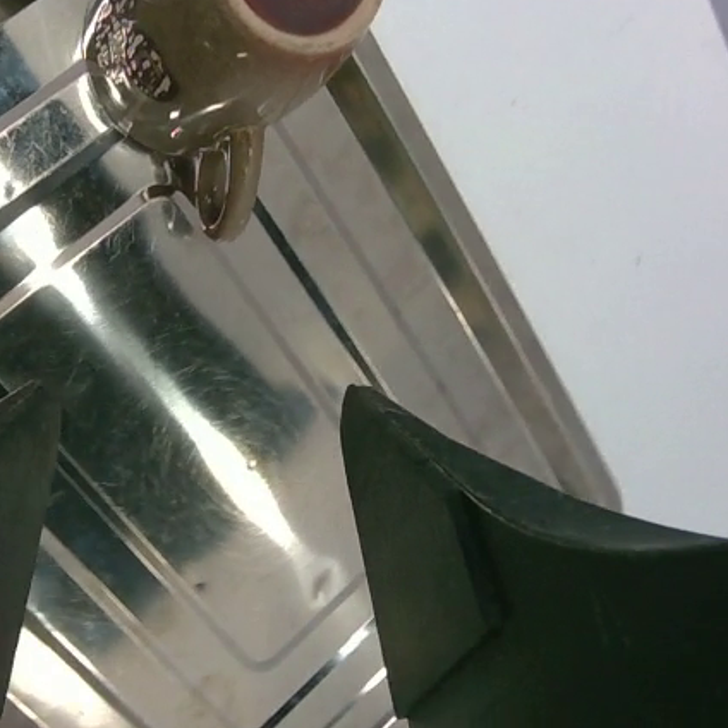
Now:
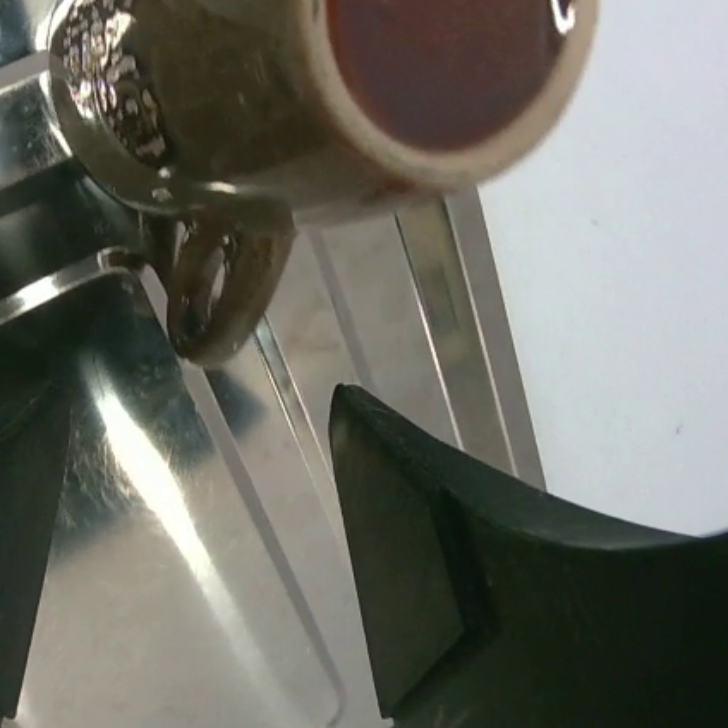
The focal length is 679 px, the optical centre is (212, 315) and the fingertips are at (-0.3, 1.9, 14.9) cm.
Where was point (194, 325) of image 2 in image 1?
[216, 213]
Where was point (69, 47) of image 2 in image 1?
[100, 47]
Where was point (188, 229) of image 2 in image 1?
[199, 157]
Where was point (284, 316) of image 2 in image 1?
[284, 212]
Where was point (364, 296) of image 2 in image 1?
[342, 191]
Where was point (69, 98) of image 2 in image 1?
[105, 84]
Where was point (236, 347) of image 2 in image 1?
[244, 216]
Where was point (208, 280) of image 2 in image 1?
[220, 183]
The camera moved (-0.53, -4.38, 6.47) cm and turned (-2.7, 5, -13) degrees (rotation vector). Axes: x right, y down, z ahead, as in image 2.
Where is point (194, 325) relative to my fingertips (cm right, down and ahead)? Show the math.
Same point in image 1: (216, 213)
Lens distortion: small
With the camera's turn undone = (216, 213) rotated by (2.7, -5, 13) degrees = (184, 177)
Shift in y = 177 − 325 = -148 px
Pixels from centre = 177 − 315 = -138 px
Depth = (focal length × move down − pixels from centre × move ahead) / shift = (679 × (-4.38) − (-138) × 6.47) / (-148) = (-2974.02 − (-892.86)) / (-148) = -2081.16 / (-148) = 14.1 cm
Right of the camera = (x − centre x) × depth / focal length = (194 − 212) × 14.1 / 679 = -0.4 cm
Down from the camera = (y − centre y) × depth / focal length = (325 − 315) × 14.1 / 679 = 0.2 cm
From the fingertips = (right, down, depth) − fingertips = (-0.4, 0.2, 14.1) − (-0.3, 1.9, 14.9) = (-0.1, -1.7, -0.8) cm
Between the fingers? maybe
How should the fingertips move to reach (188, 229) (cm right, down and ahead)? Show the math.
Same point in image 1: (199, 157)
Lens distortion: small
With the camera's turn undone = (199, 157) rotated by (2.7, -5, 13) degrees = (180, 117)
Shift in y = 117 − 229 = -112 px
Pixels from centre = 117 − 315 = -198 px
Depth = (focal length × move down − pixels from centre × move ahead) / shift = (679 × (-4.38) − (-198) × 6.47) / (-112) = (-2974.02 − (-1281.06)) / (-112) = -1692.96 / (-112) = 15.1 cm
Right of the camera = (x − centre x) × depth / focal length = (188 − 212) × 15.1 / 679 = -0.5 cm
Down from the camera = (y − centre y) × depth / focal length = (229 − 315) × 15.1 / 679 = -1.9 cm
From the fingertips = (right, down, depth) − fingertips = (-0.5, -1.9, 15.1) − (-0.3, 1.9, 14.9) = (-0.2, -3.8, 0.2) cm
Between the fingers? no
